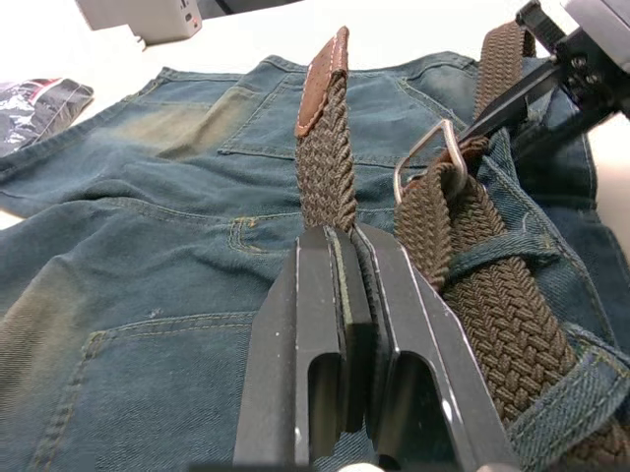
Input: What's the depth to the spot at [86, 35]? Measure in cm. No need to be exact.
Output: 58 cm.
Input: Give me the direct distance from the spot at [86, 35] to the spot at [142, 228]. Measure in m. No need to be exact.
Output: 0.48 m.
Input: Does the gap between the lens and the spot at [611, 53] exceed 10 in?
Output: No.
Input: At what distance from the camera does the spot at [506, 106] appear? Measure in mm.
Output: 188 mm.
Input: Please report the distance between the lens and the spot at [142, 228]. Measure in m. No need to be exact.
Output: 0.28 m.
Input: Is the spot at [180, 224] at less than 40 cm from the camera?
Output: Yes.
